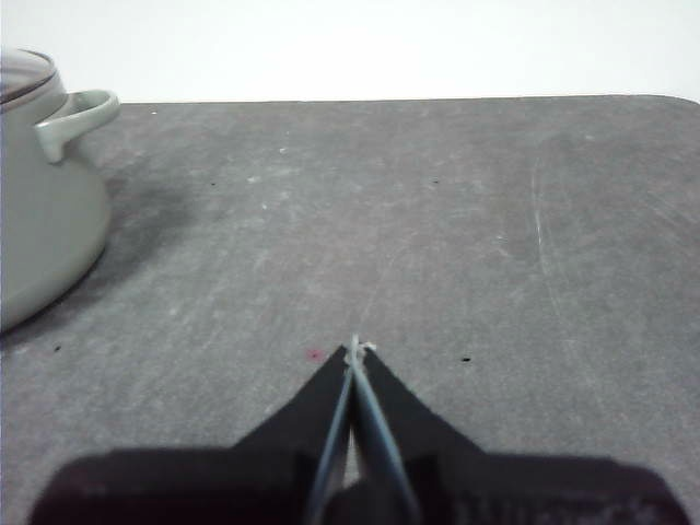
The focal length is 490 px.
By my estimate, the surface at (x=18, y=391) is 10.8 inches from the camera.
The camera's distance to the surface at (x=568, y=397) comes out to 10.3 inches.
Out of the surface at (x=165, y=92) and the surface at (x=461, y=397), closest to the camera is the surface at (x=461, y=397).
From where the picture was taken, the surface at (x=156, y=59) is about 27.8 inches away.
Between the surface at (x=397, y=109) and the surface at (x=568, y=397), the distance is 19.9 inches.
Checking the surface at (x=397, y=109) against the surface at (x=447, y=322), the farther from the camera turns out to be the surface at (x=397, y=109).
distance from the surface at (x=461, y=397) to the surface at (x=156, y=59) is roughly 26.2 inches
